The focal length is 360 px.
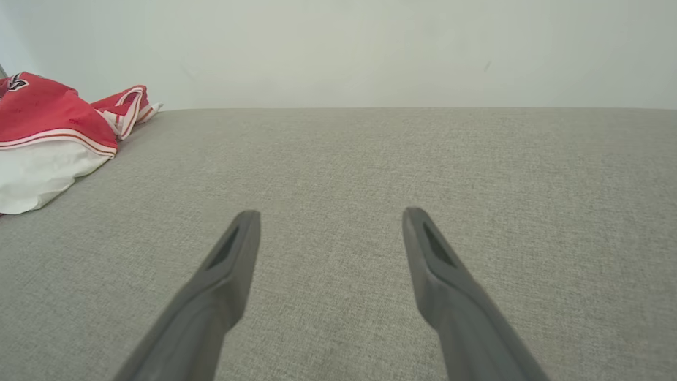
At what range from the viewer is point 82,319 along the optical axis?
221 mm

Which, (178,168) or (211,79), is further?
(211,79)

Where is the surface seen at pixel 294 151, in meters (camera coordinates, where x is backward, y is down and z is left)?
(-0.342, -0.037, 0.042)

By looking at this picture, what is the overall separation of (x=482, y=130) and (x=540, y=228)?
139mm

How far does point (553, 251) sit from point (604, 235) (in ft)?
0.104

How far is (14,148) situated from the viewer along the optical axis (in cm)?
38.0

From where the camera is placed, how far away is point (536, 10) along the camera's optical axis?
45.5cm

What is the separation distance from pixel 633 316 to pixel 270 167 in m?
0.270

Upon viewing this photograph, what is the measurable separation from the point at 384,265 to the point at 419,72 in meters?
0.429

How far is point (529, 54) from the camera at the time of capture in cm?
48.2

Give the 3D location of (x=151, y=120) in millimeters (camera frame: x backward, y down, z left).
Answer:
(-547, -106, 283)

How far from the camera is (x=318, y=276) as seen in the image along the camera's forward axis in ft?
0.674

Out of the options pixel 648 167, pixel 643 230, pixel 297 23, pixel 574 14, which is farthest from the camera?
pixel 297 23

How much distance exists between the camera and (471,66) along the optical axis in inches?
20.45

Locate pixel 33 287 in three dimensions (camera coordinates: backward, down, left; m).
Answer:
(-0.258, 0.072, 0.227)

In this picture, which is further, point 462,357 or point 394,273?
point 394,273

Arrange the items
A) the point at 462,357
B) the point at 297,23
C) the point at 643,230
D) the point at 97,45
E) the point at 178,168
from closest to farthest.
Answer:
the point at 462,357
the point at 643,230
the point at 178,168
the point at 297,23
the point at 97,45

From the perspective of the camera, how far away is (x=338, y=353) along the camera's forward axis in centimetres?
16.7

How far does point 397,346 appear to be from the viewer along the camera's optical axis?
16.3 centimetres

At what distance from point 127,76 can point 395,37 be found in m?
0.639

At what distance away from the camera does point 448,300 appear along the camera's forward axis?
0.255ft

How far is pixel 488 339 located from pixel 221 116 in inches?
19.12

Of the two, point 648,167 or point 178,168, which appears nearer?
point 648,167
